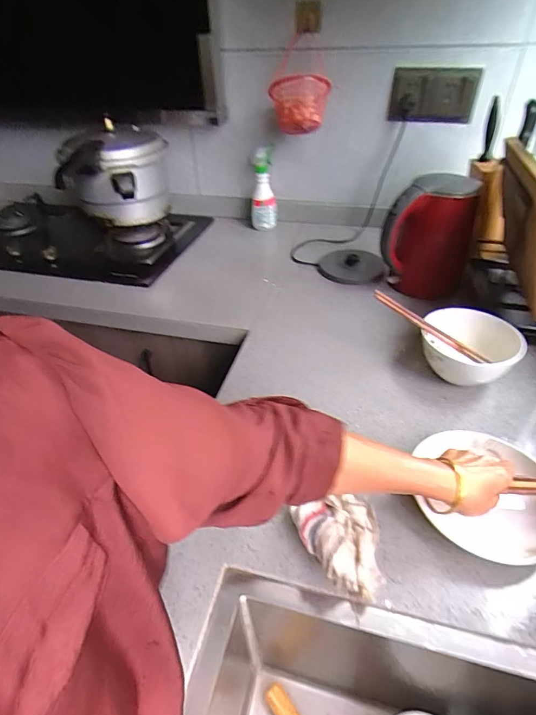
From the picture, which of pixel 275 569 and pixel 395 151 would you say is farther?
pixel 395 151

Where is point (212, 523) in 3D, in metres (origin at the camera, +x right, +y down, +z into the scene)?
(-0.049, 0.148, 0.362)

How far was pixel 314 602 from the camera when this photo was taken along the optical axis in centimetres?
45.3

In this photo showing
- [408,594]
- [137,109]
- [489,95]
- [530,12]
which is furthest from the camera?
[137,109]

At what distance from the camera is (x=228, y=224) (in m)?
1.29

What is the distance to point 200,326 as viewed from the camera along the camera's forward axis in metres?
0.86

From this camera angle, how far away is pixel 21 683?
0.553 feet

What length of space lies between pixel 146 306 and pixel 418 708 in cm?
83.5

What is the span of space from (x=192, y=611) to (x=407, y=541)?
25.7 centimetres

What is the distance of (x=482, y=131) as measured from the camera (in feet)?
3.37

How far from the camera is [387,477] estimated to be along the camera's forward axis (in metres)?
0.41

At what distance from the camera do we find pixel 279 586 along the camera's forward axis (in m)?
0.46

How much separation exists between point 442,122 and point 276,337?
0.80 meters

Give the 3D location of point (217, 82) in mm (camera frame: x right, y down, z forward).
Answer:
(-131, -709, 1048)

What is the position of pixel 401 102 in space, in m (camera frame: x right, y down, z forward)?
(0.358, -0.685, 1.090)

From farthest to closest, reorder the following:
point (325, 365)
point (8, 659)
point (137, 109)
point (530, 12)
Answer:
point (137, 109) → point (530, 12) → point (325, 365) → point (8, 659)

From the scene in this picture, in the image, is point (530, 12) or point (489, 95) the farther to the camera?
point (489, 95)

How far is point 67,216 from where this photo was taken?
1398 millimetres

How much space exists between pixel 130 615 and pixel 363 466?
0.24 m

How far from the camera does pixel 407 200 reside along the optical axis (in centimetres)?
81.7

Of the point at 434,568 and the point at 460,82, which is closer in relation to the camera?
the point at 434,568

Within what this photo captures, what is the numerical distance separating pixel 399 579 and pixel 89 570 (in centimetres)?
36.7

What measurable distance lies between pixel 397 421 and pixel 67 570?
52.8cm
